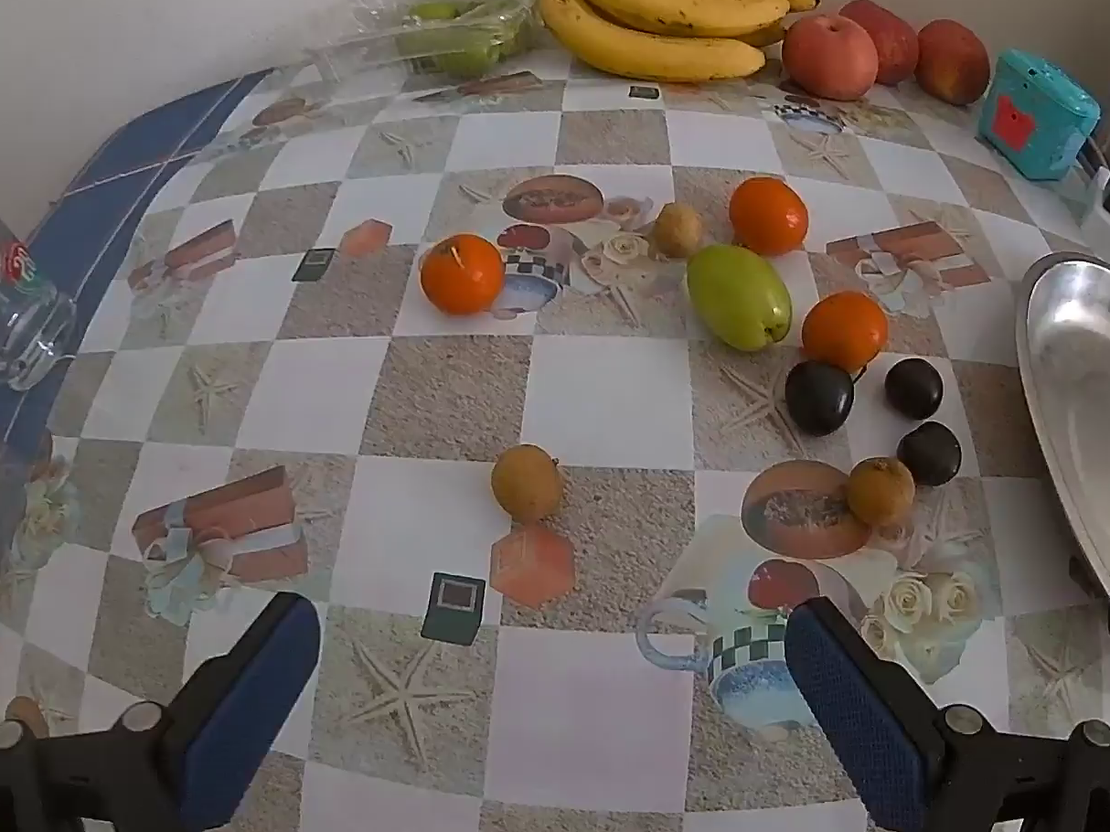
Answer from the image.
Would panning the wrist camera slightly left bring the green mango nearer the image centre? -> no
If a line-scan sensor read this frame column by column starting from the left edge, which would it capture first, the green mango or the small brown fruit at (527, 482)? -> the small brown fruit
If the camera were focused on the bananas, would switching to the small brown fruit at (527, 482) mean focusing farther away? -> no
